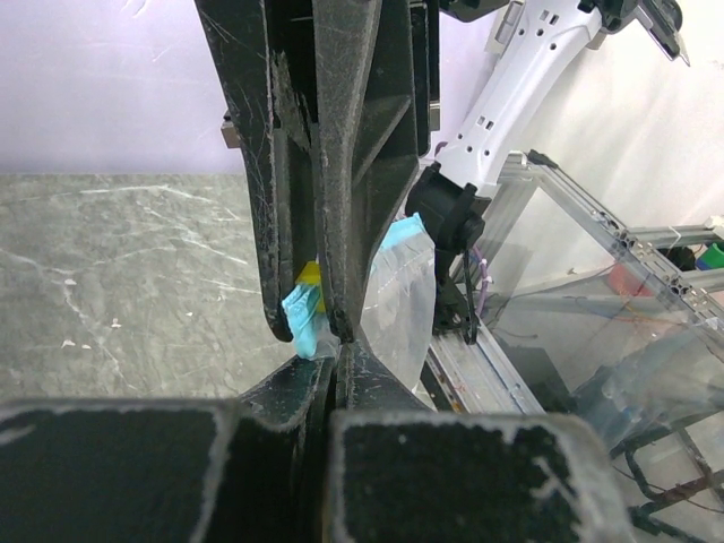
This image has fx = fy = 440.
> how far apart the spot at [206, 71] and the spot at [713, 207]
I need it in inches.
81.6 in
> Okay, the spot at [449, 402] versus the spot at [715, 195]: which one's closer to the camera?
the spot at [449, 402]
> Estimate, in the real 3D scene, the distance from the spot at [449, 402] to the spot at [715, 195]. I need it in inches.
74.1 in
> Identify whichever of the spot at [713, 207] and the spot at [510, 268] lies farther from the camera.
the spot at [713, 207]
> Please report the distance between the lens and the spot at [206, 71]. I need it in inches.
22.9 in
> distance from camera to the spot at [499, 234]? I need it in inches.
43.0 in
